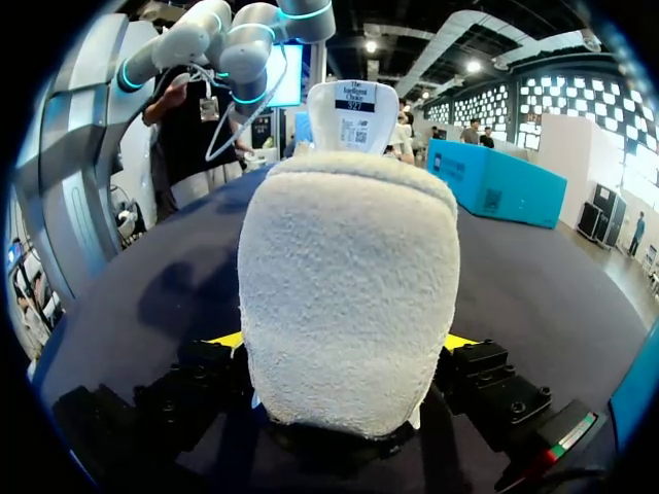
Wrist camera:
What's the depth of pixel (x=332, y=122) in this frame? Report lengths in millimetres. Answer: Around 157mm.
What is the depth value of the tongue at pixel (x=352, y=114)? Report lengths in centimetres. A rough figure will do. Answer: About 15cm from the camera.
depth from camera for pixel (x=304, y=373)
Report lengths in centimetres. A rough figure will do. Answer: 5cm.
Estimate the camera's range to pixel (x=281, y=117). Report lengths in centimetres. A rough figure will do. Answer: It's 354cm away.
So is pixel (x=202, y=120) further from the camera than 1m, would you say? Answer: no
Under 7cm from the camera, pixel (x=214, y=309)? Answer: no
